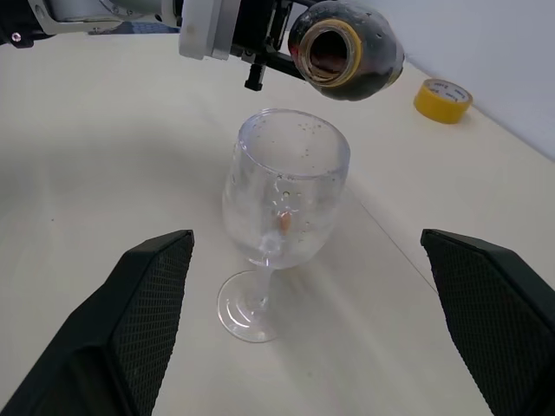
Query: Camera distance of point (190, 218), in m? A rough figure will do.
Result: roughly 0.35 m
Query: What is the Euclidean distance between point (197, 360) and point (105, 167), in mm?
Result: roughly 239 mm
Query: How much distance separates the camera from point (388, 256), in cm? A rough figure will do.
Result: roughly 36 cm
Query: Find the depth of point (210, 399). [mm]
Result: roughly 241 mm
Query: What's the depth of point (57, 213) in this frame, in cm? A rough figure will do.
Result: roughly 33 cm
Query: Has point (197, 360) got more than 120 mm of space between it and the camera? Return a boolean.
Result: true
